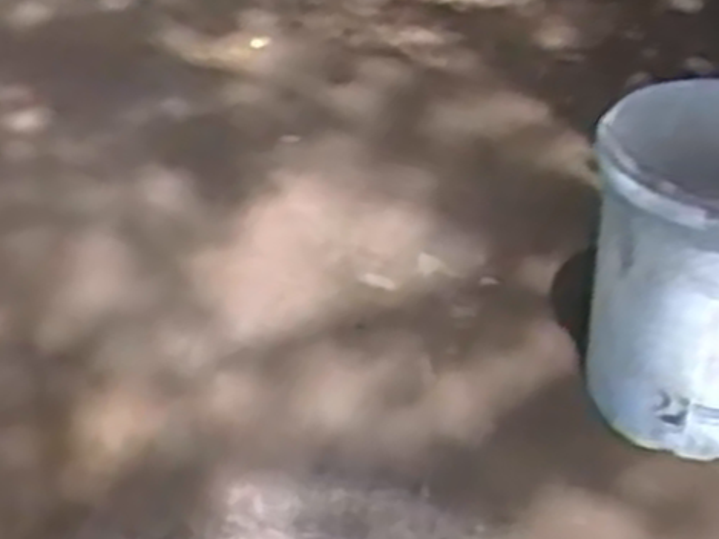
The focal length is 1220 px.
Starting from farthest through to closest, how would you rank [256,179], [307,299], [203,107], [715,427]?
[203,107] > [256,179] > [307,299] > [715,427]

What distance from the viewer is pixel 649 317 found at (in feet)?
4.407

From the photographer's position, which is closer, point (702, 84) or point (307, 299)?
point (702, 84)

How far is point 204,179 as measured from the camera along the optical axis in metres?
1.879

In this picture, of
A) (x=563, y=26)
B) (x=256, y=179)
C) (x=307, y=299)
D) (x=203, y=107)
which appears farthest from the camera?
(x=563, y=26)

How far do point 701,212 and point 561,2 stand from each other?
1.330m

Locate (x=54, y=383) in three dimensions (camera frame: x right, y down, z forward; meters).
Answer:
(-0.369, 0.138, 1.475)

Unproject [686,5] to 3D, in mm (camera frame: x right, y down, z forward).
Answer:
(643, -521, 2413)

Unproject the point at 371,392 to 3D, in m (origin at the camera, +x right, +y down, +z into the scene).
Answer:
(0.015, 0.149, 1.484)

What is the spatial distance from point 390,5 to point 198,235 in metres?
0.926

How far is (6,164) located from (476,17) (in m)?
1.037

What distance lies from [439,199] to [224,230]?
40.0 cm

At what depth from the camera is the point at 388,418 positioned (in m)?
1.433

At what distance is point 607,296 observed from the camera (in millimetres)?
1406

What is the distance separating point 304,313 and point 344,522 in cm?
42.2

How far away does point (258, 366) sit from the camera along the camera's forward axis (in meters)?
1.542

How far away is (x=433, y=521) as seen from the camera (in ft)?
4.294

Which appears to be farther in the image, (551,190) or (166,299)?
(551,190)

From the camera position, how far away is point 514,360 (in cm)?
157.9

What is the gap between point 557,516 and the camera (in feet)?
4.407

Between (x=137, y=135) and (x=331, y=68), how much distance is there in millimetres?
435

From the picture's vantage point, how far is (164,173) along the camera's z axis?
189.0 centimetres
